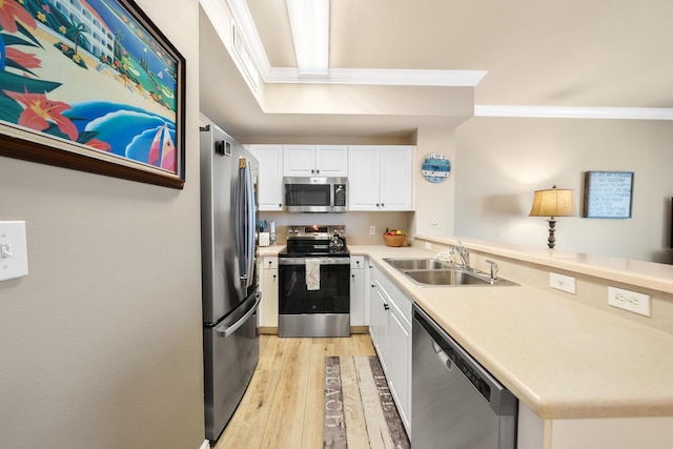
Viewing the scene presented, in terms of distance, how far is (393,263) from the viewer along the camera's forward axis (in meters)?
2.26

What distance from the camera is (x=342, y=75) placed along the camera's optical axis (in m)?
2.55

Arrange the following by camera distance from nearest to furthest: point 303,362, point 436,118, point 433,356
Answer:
point 433,356 < point 303,362 < point 436,118

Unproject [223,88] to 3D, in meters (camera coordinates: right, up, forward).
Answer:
(-0.93, 1.11, 2.13)

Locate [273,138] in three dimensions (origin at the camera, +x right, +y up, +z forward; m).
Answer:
(-0.84, 1.15, 3.48)

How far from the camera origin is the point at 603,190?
12.0ft

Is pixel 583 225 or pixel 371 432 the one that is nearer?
pixel 371 432

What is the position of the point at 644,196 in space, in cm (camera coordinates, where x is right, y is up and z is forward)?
(437, 40, 369)

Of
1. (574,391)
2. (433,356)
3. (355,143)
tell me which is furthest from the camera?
(355,143)

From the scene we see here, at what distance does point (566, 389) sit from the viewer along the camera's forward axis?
59 cm

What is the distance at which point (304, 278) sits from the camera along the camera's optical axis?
276cm

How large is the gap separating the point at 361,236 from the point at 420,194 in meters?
0.94

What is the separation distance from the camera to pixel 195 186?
1.28 meters

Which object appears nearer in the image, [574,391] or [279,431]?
[574,391]

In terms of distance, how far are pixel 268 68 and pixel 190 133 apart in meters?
1.63

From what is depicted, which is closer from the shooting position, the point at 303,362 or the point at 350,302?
the point at 303,362

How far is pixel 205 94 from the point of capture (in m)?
2.24

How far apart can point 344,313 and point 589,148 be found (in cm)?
411

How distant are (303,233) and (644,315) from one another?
2935 mm

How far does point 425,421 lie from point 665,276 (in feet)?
3.56

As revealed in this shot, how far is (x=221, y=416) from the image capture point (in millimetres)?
1562

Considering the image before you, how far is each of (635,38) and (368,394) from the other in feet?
11.6

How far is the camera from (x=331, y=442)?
5.02ft
